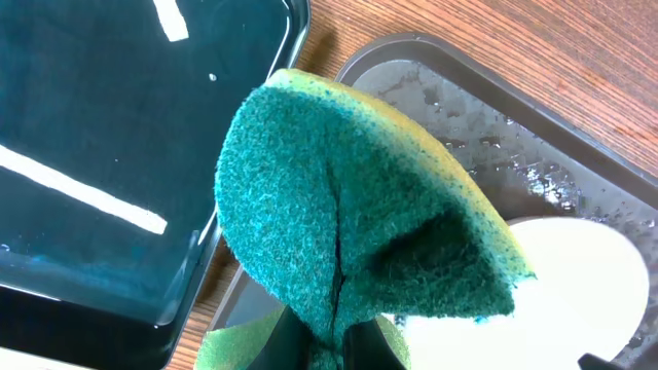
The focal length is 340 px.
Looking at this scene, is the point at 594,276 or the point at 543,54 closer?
the point at 543,54

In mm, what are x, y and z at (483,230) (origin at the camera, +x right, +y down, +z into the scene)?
(30, 9, 64)

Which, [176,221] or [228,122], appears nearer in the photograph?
[228,122]

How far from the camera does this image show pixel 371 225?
6.8 centimetres

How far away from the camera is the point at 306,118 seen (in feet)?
0.23

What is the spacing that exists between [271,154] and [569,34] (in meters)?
0.23

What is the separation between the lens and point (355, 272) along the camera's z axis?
7.1 centimetres

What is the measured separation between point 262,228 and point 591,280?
0.32 m

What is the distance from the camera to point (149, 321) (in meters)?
0.25

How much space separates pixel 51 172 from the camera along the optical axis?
0.21 meters

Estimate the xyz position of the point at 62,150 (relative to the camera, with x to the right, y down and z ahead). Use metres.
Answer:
(-0.165, -0.022, 0.204)

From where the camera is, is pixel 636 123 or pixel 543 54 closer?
pixel 543 54

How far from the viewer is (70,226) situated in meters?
0.22

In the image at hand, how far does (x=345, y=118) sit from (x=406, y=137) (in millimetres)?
13

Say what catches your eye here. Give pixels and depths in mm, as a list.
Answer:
- plate [576, 278]: 273 mm
- sponge [350, 206]: 69 mm

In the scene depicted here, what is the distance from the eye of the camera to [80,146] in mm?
204

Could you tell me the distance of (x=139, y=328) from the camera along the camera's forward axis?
0.826ft

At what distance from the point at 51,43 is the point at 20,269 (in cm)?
15.8
